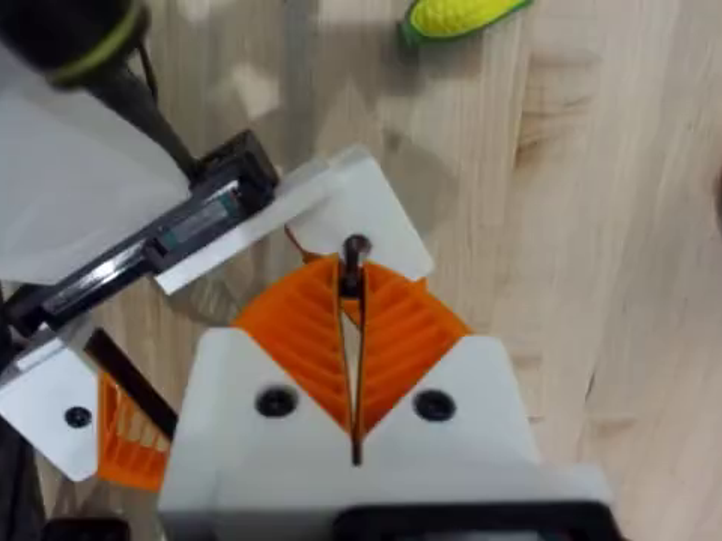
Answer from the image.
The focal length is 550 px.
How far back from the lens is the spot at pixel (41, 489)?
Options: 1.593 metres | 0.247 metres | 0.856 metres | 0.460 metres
0.460 metres
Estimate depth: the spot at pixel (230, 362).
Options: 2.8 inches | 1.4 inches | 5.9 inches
5.9 inches
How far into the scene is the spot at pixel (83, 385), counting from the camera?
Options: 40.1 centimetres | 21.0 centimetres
21.0 centimetres
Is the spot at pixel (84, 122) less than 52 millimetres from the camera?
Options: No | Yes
No
